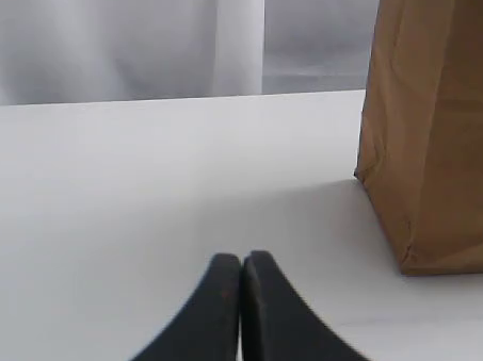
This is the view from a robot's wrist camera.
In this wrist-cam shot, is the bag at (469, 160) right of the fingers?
Yes.

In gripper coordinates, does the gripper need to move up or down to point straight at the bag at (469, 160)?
Down.

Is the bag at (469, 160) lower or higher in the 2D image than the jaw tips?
Higher.

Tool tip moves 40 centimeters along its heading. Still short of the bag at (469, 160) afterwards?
No.

